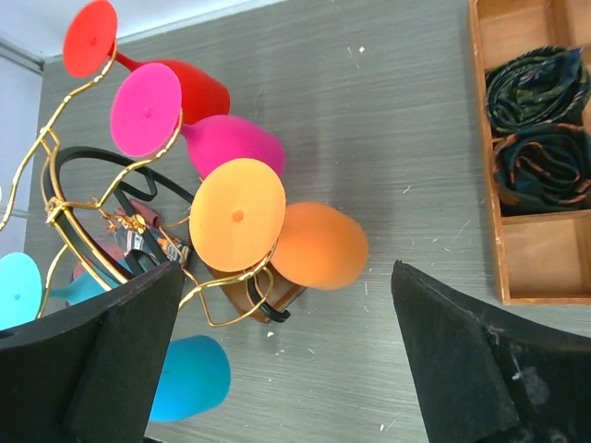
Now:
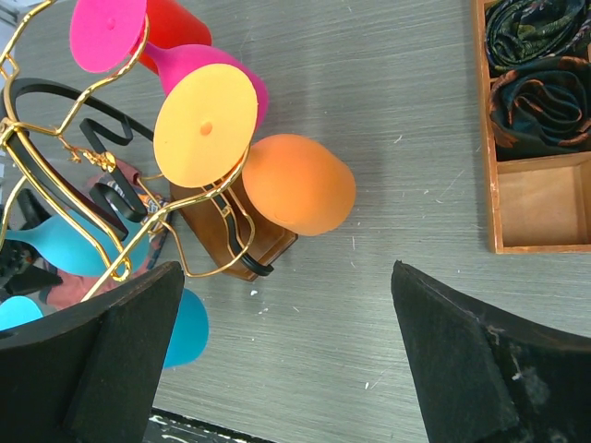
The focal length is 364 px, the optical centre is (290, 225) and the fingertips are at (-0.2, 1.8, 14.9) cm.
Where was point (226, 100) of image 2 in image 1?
[256, 191]
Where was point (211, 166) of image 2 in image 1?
[243, 252]
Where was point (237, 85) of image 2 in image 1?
[266, 179]
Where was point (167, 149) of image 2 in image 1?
[202, 232]
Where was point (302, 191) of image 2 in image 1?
[320, 257]
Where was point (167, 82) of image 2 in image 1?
[194, 153]
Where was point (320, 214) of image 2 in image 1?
[336, 276]
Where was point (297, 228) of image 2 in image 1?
[315, 287]
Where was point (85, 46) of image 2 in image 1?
[124, 131]
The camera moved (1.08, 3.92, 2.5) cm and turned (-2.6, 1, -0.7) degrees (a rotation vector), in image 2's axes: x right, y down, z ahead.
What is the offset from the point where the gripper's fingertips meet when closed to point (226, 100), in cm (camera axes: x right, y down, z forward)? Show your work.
Same point in image 1: (256, 191)
Lens distortion: small
With the camera's turn undone = (256, 191) rotated by (2.6, -1, 0.7) degrees = (250, 174)
Disparity in y = 174 - 100 = 74 px
Pixels from centre = 174 - 225 = -51 px
Depth = (focal length * move down - pixels from centre * move ahead) / disparity = (364 * 3.92 - (-51) * 2.5) / 74 = (1426.88 - (-127.5)) / 74 = 1554.38 / 74 = 21.0 cm
Right of the camera = (x - centre x) * depth / focal length = (226 - 290) * 21.0 / 364 = -3.7 cm
Down from the camera = (y - centre y) * depth / focal length = (100 - 225) * 21.0 / 364 = -7.2 cm
Offset = (right, down, depth) - fingertips = (-3.7, -7.2, 21.0) - (-0.2, 1.8, 14.9) = (-3.5, -9.0, 6.1) cm
Would the fingertips close on that exact spot? no
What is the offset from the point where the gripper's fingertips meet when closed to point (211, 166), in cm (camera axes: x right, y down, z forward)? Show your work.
Same point in image 1: (243, 252)
Lens distortion: small
With the camera's turn undone = (243, 252) rotated by (2.6, -1, 0.7) degrees = (236, 235)
Disparity in y = 235 - 166 = 69 px
Pixels from centre = 235 - 225 = 10 px
Depth = (focal length * move down - pixels from centre * move ahead) / disparity = (364 * 3.92 - 10 * 2.5) / 69 = (1426.88 - 25) / 69 = 1401.88 / 69 = 20.3 cm
Right of the camera = (x - centre x) * depth / focal length = (211 - 290) * 20.3 / 364 = -4.4 cm
Down from the camera = (y - centre y) * depth / focal length = (166 - 225) * 20.3 / 364 = -3.3 cm
Offset = (right, down, depth) - fingertips = (-4.4, -3.3, 20.3) - (-0.2, 1.8, 14.9) = (-4.2, -5.1, 5.4) cm
Would the fingertips close on that exact spot? no
